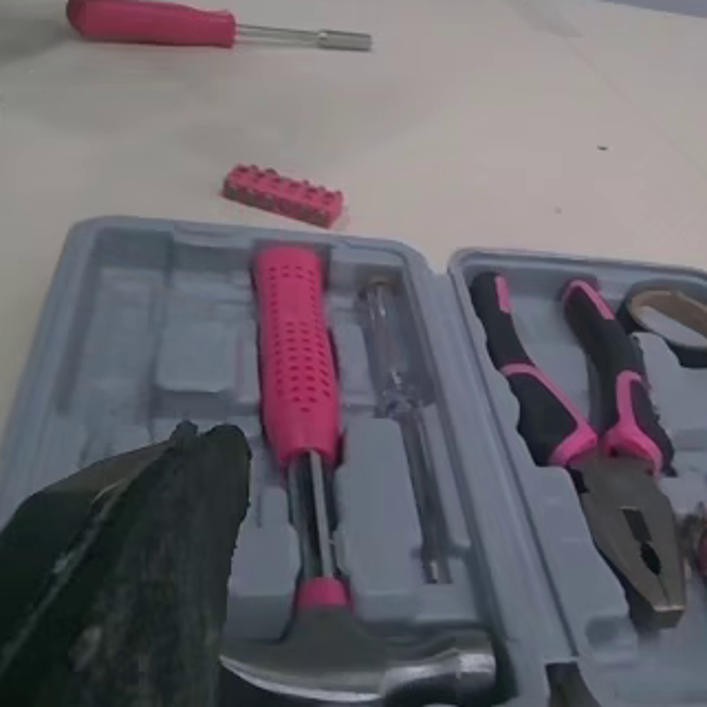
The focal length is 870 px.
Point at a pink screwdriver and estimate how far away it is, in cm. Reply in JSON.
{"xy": [106, 18], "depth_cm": 45.1}
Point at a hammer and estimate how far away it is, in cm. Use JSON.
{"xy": [331, 675], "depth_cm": 18.3}
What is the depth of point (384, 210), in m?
0.38
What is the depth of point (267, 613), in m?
0.20
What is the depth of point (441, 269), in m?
0.35
